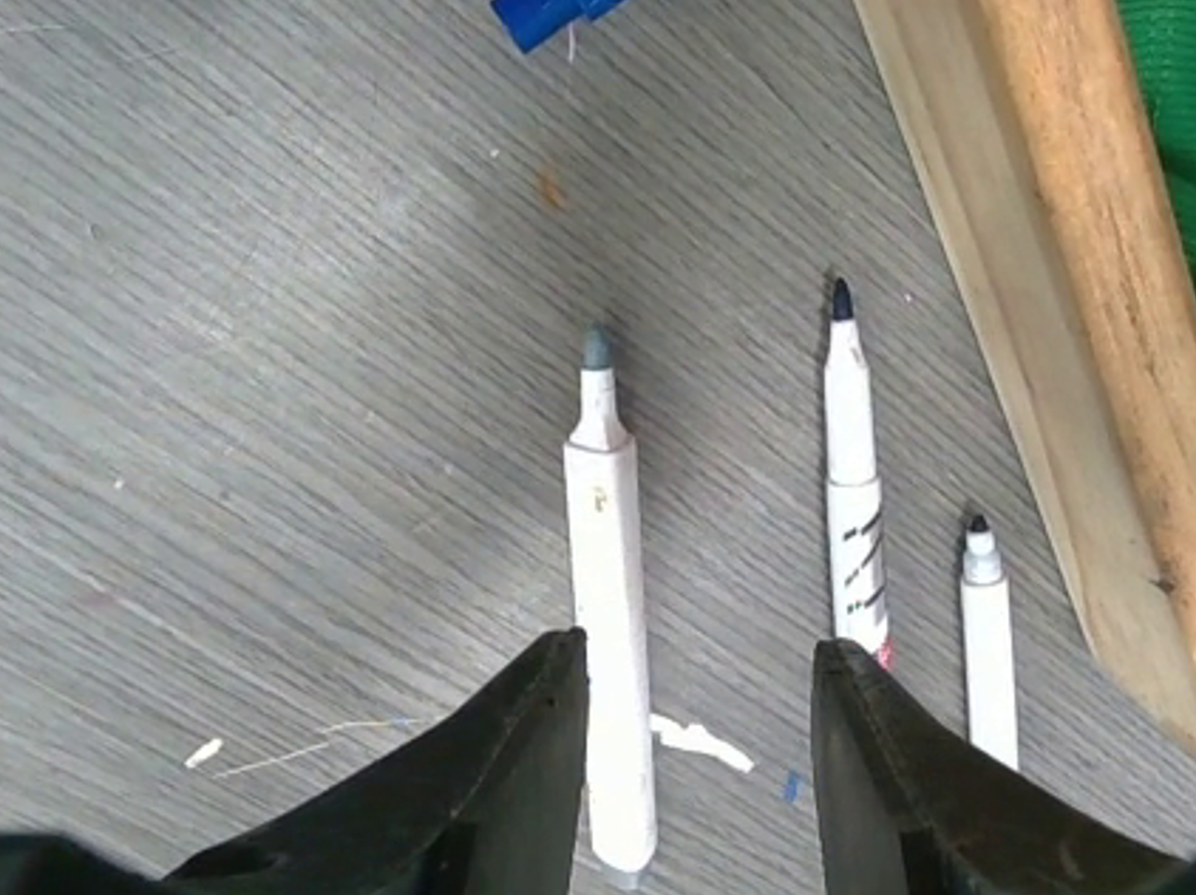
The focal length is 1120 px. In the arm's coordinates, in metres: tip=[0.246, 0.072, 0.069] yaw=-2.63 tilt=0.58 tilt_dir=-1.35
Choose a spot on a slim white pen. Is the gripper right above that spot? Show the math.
Slim white pen: pixel (599, 454)
Where the gripper would land: (645, 528)
Gap right in the picture: about -0.008 m
Gap up in the picture: about 0.016 m
Picture right, in the arm's axes = (cos(yaw), sin(yaw)) = (cos(-2.63), sin(-2.63)) = (-0.872, -0.490)
Picture up, in the arm's axes = (-sin(yaw), cos(yaw)) = (0.490, -0.872)
Move = gap right * picture right + gap up * picture up = -0.008 * (-0.872, -0.490) + 0.016 * (0.490, -0.872) = (0.015, -0.010) m
New position = tip + move = (0.246, 0.072) + (0.015, -0.010) = (0.261, 0.062) m
Length of the move = sqrt(0.015^2 + (-0.010)^2) = 0.018 m
Lined up (within 0.02 m)? 0.018 < 0.02, so yes
